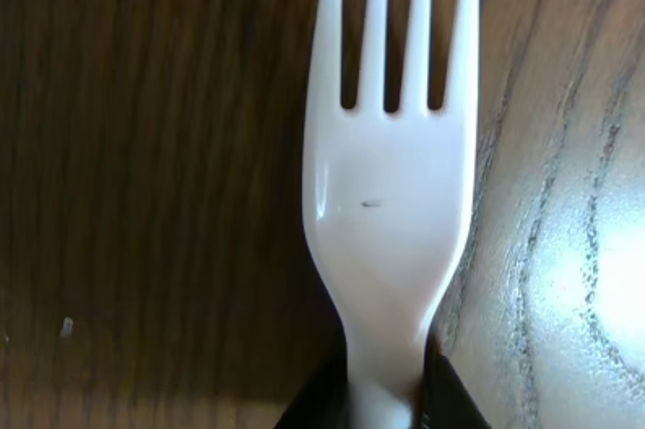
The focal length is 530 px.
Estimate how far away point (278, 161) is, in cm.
8.2
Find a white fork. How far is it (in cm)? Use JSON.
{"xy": [387, 163], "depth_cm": 7.8}
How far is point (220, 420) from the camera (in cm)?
10.0
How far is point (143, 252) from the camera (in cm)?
8.8
